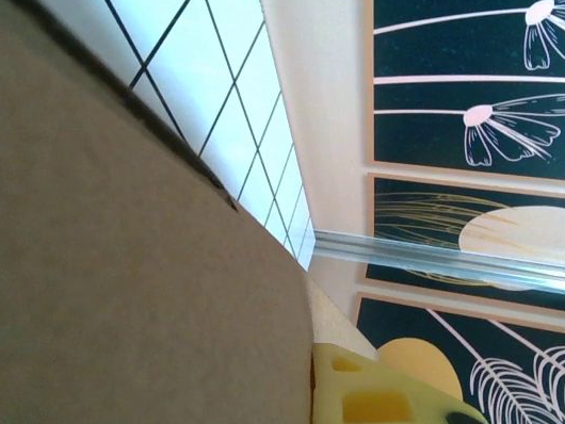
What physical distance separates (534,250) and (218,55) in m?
0.684

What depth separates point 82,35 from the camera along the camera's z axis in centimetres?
22.9

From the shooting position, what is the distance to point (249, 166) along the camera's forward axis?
479mm

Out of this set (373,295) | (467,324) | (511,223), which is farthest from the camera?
(373,295)

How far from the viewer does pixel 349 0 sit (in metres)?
0.455

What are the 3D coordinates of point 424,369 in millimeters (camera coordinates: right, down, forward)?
(263, 290, 766)

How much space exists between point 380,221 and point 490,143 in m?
0.288

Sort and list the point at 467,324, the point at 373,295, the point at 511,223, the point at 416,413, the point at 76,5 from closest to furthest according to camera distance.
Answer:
the point at 416,413
the point at 76,5
the point at 511,223
the point at 467,324
the point at 373,295

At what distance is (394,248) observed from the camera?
87.2 cm

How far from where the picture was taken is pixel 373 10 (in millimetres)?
457

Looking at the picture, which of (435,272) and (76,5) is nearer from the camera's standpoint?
(76,5)

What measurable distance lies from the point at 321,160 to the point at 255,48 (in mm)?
288

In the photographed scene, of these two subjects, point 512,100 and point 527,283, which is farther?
point 527,283

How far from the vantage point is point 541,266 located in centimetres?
78.8

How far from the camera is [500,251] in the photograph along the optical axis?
0.795 meters

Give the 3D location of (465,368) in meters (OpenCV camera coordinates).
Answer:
(0.332, 0.284, 0.752)

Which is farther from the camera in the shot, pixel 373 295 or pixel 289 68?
pixel 373 295

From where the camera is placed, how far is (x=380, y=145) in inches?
25.15

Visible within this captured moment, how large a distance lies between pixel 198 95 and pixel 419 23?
267 mm

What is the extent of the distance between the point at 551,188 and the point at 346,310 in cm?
42.9

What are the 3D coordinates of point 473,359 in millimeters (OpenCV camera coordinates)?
(350, 270, 757)

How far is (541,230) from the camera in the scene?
27.83 inches
